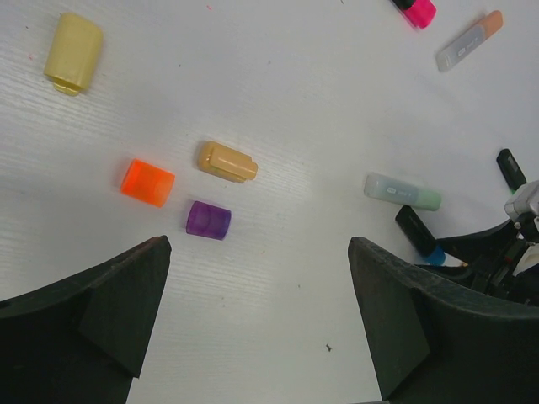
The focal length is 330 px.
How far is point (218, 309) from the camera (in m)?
0.288
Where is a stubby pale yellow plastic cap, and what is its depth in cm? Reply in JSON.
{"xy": [76, 48], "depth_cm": 19.4}
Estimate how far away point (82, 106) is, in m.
0.213
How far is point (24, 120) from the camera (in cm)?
19.9
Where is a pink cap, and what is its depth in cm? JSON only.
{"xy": [419, 14], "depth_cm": 33.8}
